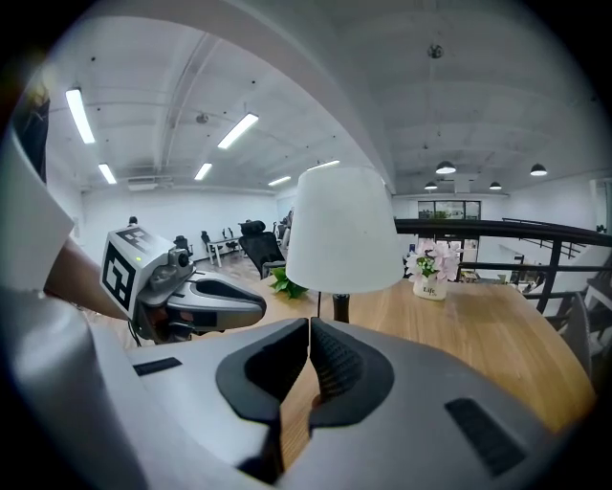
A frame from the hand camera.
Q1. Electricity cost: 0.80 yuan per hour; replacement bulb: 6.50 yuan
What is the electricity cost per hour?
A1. The electricity cost is 0.80 yuan per hour.

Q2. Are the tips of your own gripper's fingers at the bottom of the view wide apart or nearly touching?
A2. Nearly touching

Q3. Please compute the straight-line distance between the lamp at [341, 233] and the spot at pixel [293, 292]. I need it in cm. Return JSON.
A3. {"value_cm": 43.7}

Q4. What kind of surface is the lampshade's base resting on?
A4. It is resting on a light brown wooden tabletop.

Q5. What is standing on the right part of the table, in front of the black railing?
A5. It is a light-coloured pot holding pale pink flowers.

